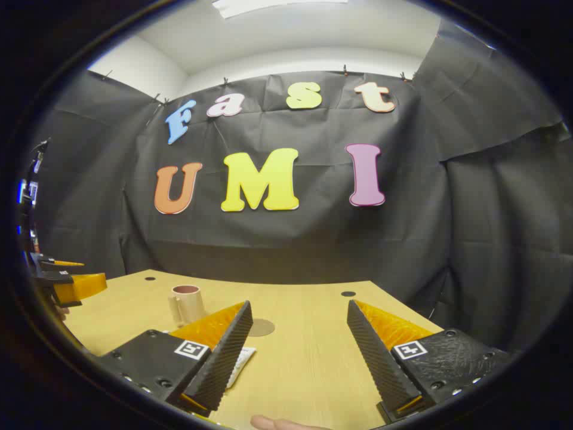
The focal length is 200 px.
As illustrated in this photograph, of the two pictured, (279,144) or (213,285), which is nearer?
(213,285)

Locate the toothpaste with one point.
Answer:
(238, 363)

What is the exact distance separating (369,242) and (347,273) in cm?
17.2

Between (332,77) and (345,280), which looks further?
(332,77)

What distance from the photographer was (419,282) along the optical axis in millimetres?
639

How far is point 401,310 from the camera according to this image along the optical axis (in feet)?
1.333

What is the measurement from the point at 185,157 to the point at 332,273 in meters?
1.016

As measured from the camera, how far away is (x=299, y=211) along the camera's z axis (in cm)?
77.0

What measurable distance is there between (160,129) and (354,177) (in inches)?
52.73

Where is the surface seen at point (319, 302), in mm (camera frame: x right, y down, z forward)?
(99, 317, 545)

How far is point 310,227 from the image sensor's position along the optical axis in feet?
2.461

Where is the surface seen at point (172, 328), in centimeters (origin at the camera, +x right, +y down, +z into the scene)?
(-29.7, 31.5, 32.9)

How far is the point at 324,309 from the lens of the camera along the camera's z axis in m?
0.491

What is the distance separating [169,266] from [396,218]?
1.096 metres

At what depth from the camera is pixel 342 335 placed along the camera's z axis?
0.336 m

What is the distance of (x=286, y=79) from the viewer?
0.935m

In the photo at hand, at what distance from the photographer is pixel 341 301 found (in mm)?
536

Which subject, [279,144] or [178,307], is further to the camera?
[279,144]
